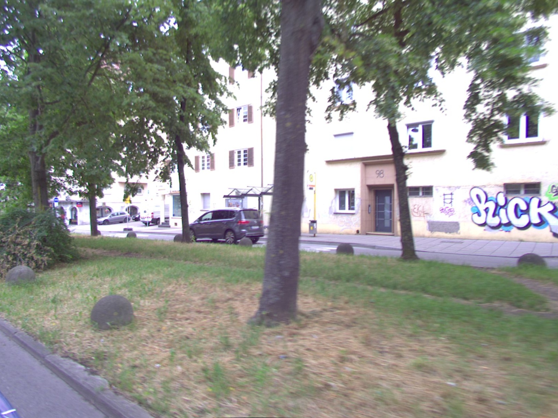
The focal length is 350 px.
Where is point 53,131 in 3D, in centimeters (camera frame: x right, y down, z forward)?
(-590, -196, 871)

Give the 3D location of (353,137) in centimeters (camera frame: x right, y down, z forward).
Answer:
(406, -380, 1934)

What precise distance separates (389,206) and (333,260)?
12.3 meters

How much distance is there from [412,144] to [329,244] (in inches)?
291

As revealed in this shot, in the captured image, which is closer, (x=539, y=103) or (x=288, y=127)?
(x=288, y=127)

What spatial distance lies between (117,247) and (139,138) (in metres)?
3.90

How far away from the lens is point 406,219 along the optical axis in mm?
7986

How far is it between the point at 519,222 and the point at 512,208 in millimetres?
605

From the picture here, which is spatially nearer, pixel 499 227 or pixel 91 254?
pixel 91 254

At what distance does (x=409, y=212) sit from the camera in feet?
26.3

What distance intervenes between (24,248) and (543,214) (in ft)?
58.2

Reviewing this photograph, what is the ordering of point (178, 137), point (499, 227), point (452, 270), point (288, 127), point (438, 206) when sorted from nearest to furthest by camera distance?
point (288, 127) → point (452, 270) → point (178, 137) → point (499, 227) → point (438, 206)

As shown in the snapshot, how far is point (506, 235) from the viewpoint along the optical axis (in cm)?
1530

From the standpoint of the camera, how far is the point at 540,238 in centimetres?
1462

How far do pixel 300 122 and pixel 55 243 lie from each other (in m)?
7.42

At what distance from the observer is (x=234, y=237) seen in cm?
1536

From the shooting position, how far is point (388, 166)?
60.4 ft

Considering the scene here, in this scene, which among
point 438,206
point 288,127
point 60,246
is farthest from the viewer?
point 438,206

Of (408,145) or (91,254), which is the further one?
(91,254)

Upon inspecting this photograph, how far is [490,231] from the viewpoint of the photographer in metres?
15.7

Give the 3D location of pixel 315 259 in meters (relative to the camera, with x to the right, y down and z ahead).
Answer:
(0.77, 1.07, 7.64)

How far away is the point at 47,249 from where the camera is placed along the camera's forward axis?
7.93m

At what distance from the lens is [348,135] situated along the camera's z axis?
19.5m
